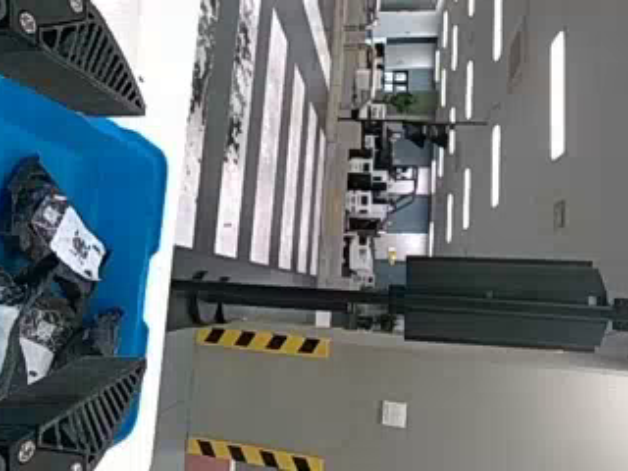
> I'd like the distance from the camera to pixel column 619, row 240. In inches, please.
Approximately 121.0 inches.
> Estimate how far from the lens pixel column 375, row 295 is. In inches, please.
Approximately 64.5 inches.
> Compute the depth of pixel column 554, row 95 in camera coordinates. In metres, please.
Approximately 4.273 metres.
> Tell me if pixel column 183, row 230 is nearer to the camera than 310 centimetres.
Yes.
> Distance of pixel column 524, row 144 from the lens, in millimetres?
Approximately 5256 millimetres.
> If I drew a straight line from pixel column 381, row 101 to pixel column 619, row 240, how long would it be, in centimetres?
Approximately 508.4 centimetres.
